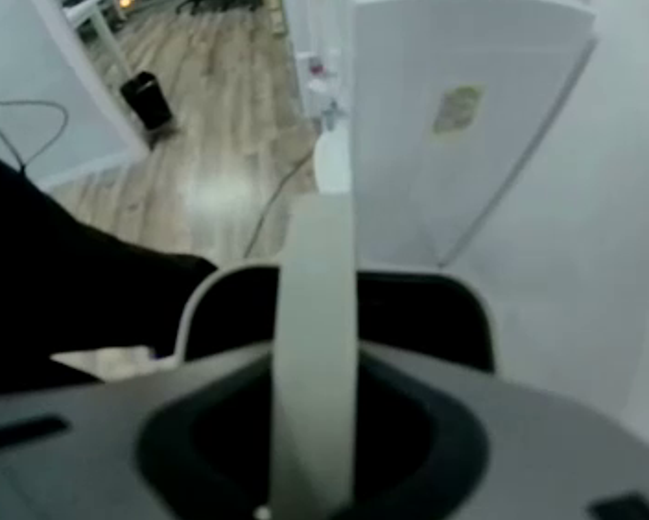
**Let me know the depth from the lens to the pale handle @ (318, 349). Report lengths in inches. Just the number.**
3.7

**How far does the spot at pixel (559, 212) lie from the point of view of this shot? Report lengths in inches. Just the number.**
12.9

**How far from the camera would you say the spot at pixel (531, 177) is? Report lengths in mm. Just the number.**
361

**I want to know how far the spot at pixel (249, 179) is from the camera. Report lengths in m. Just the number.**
1.110

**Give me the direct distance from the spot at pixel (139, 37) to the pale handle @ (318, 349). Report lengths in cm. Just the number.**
357.5

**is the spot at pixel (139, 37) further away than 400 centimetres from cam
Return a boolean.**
False

